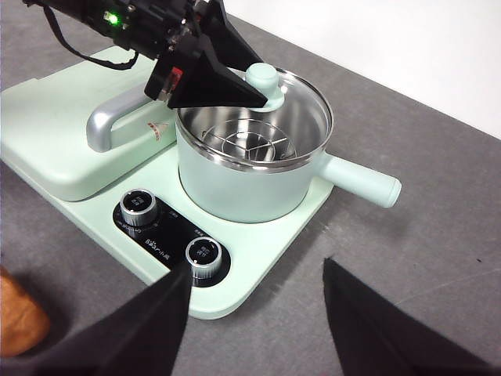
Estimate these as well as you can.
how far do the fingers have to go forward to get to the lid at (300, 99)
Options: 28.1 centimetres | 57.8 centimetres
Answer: 28.1 centimetres
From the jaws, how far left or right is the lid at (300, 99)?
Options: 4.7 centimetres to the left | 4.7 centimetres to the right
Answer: 4.7 centimetres to the right
